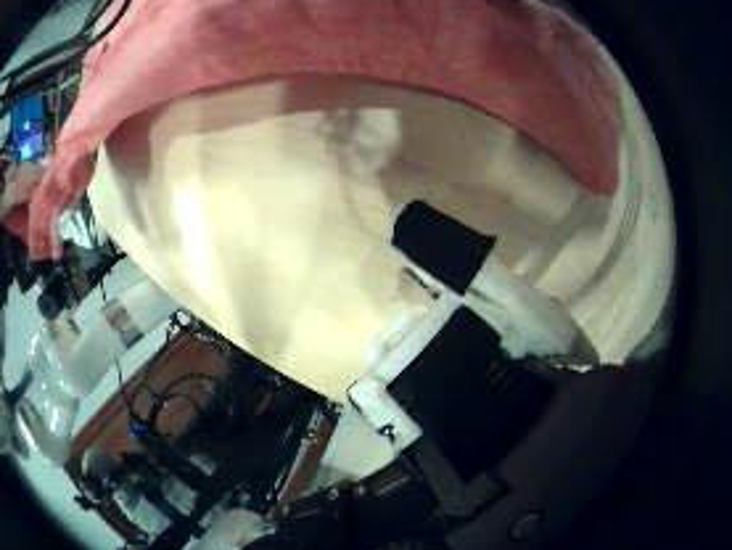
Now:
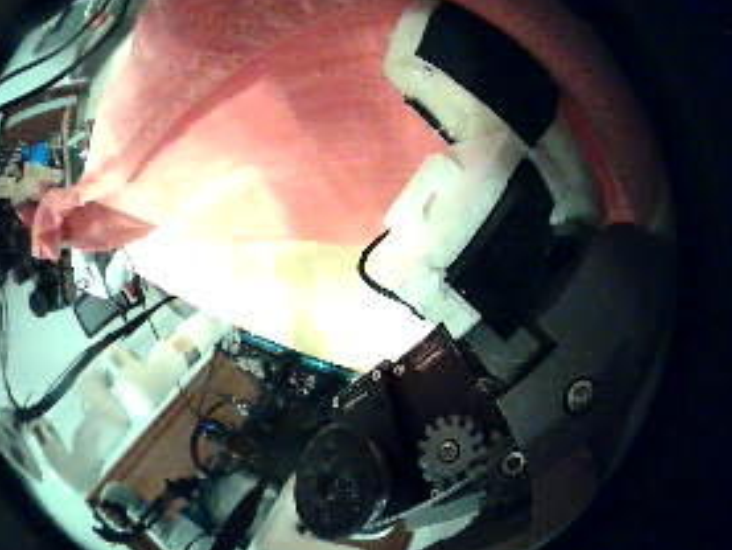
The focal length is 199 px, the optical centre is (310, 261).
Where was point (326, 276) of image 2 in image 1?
[288, 258]
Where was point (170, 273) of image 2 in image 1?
[116, 227]
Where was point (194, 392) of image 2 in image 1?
[172, 354]
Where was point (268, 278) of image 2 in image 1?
[199, 247]
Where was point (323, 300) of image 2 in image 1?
[283, 301]
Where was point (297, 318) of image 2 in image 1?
[245, 317]
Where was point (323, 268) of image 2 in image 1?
[283, 241]
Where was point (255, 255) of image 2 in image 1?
[178, 204]
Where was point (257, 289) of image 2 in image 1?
[189, 262]
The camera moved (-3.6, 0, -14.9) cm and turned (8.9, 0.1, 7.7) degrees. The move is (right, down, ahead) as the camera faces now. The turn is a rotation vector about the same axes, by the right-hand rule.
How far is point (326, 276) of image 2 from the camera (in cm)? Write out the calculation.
Same point in image 1: (288, 258)
Lens distortion: small
Corrected for the turn = (288, 258) rotated by (-8.9, -0.1, -7.7) degrees = (289, 292)
Disparity in x = 289 − 326 = -37 px
Pixels from centre = 289 − 310 = -21 px
Depth = (focal length × move right − pixels from centre × move ahead) / disparity = (199 × (-3.6) − (-21) × (-14.9)) / (-37) = (-716.4 − 312.9) / (-37) = -1029.3 / (-37) = 27.8 cm
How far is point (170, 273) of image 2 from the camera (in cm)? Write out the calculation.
Same point in image 1: (116, 227)
Lens distortion: too large to triangulate
Estimated depth ≈ 44.8 cm
